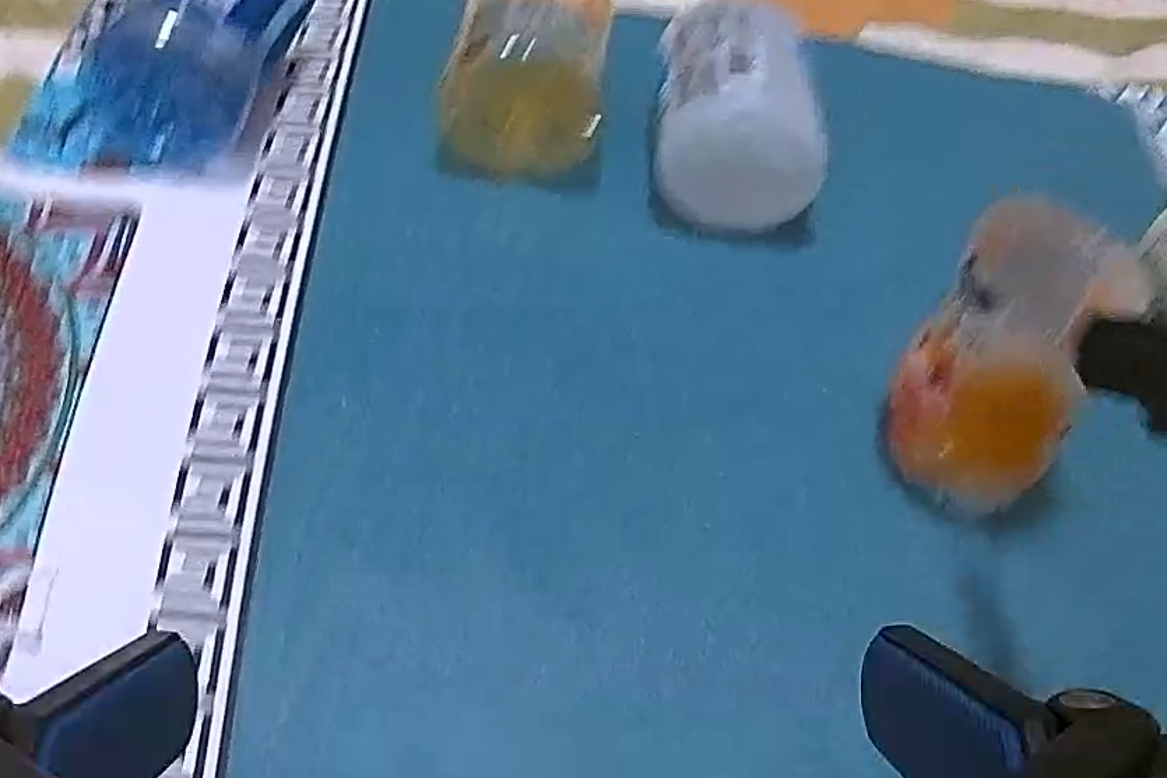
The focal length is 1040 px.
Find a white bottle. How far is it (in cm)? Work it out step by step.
Location: (741, 155)
Endpoints: (658, 115), (821, 115)
Size in the image = 821 − 658 = 163 px
Real size ≈ 5.6 cm
Distance from the camera = focal length × real size ÷ size in the image = 1040 × 5.6 ÷ 163 = 35.7 cm
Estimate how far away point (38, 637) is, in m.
0.253
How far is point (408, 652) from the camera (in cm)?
26.6
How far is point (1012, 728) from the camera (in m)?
0.100
